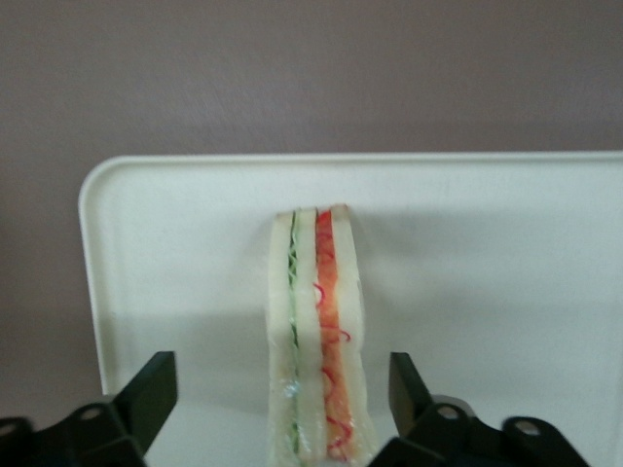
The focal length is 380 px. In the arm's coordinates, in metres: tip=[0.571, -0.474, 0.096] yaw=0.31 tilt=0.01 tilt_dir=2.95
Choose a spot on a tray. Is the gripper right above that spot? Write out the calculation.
Tray: pixel (490, 253)
Where the gripper would land: (289, 336)
Offset right in the image ≈ 0.127 m
Offset up in the image ≈ 0.027 m
Image right, in the arm's axes = (cos(yaw), sin(yaw)) = (cos(0.31), sin(0.31)) = (0.952, 0.305)
Image up, in the arm's axes = (-sin(yaw), cos(yaw)) = (-0.305, 0.952)
Move = offset right × image right + offset up × image up = 0.127 × (0.952, 0.305) + 0.027 × (-0.305, 0.952) = (0.113, 0.064) m
New position = tip + move = (0.571, -0.474) + (0.113, 0.064) = (0.684, -0.410) m
Distance to move = √(0.113² + 0.064²) = 0.130 m
Lined up (within 0.02 m)? 0.130 ≥ 0.02, so no
